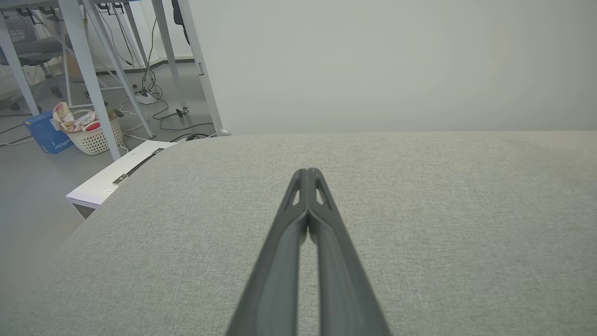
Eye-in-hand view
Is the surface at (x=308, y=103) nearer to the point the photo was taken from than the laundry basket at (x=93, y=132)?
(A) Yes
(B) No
A
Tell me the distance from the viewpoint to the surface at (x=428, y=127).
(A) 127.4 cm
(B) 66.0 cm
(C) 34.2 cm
B
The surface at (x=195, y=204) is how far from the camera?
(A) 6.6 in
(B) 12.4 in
B
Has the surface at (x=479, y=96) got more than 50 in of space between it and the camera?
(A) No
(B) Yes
A
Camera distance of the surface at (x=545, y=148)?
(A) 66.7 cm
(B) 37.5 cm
B
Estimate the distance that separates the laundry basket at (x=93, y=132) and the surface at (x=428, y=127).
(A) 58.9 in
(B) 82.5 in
A
